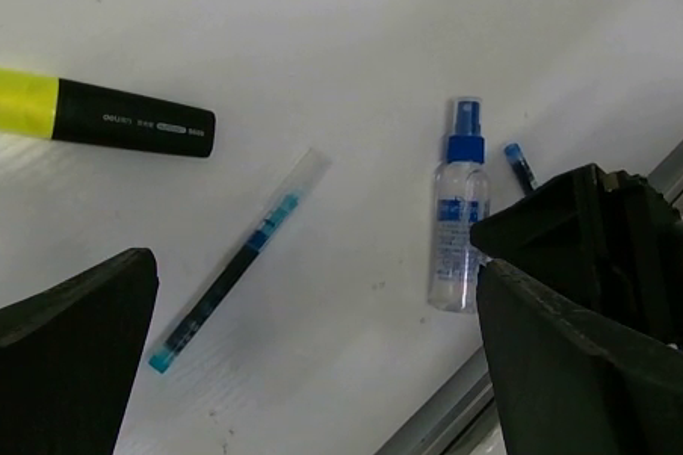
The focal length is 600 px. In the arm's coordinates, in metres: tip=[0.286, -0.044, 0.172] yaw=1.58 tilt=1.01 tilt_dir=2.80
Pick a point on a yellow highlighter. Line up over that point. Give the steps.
Yellow highlighter: pixel (40, 106)
Going straight down, the gripper lands at: (168, 246)
Gap right in the image ≈ -0.059 m
Gap up in the image ≈ 0.061 m
Image right, in the arm's axes = (cos(yaw), sin(yaw)) = (cos(1.58), sin(1.58)) = (-0.009, 1.000)
Image up, in the arm's axes = (-sin(yaw), cos(yaw)) = (-1.000, -0.009)
Move = gap right × image right + gap up × image up = -0.059 × (-0.009, 1.000) + 0.061 × (-1.000, -0.009) = (-0.060, -0.060) m
New position = tip + move = (0.286, -0.044) + (-0.060, -0.060) = (0.226, -0.104) m
Distance to move = √((-0.060)² + (-0.060)²) = 0.085 m
Lined up before the move (within 0.02 m)? 0.085 ≥ 0.02, so no
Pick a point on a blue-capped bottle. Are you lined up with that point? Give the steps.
Blue-capped bottle: pixel (463, 189)
Going straight down, the gripper lands at: (168, 246)
Gap right in the image ≈ 0.172 m
Gap up in the image ≈ 0.033 m
Image right, in the arm's axes = (cos(yaw), sin(yaw)) = (cos(1.58), sin(1.58)) = (-0.009, 1.000)
Image up, in the arm's axes = (-sin(yaw), cos(yaw)) = (-1.000, -0.009)
Move = gap right × image right + gap up × image up = 0.172 × (-0.009, 1.000) + 0.033 × (-1.000, -0.009) = (-0.035, 0.172) m
New position = tip + move = (0.286, -0.044) + (-0.035, 0.172) = (0.251, 0.128) m
Distance to move = √((-0.035)² + 0.172²) = 0.176 m
Lined up (within 0.02 m)? 0.176 ≥ 0.02, so no
